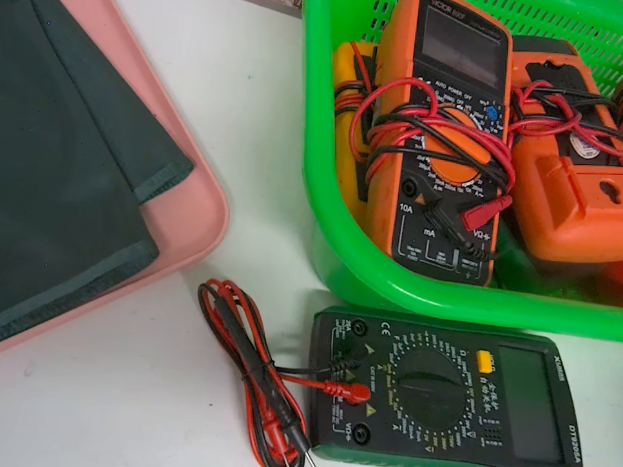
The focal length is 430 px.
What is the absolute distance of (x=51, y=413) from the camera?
0.202 m

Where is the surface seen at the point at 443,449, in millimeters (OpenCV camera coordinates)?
(71, 110, 234)

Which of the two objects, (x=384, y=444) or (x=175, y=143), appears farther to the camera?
(x=175, y=143)

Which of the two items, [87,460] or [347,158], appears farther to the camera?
[347,158]

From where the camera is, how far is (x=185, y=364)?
23.4cm

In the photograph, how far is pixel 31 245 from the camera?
0.746ft

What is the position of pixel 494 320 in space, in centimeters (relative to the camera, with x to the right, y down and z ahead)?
(8.1, 3.7, 20.0)

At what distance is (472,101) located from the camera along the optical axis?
10.74 inches

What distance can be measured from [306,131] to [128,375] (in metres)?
0.152

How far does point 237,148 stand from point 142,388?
0.550ft

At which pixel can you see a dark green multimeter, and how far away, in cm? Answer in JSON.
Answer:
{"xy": [444, 394], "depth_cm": 24.9}

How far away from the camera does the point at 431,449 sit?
0.232 m

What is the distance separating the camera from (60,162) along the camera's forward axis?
9.88 inches

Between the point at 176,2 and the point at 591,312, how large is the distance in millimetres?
355

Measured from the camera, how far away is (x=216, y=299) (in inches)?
8.96

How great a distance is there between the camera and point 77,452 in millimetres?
198

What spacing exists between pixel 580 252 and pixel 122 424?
10.90 inches

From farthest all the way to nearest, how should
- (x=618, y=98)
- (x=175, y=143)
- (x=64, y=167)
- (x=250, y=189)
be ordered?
(x=618, y=98) > (x=250, y=189) > (x=175, y=143) > (x=64, y=167)
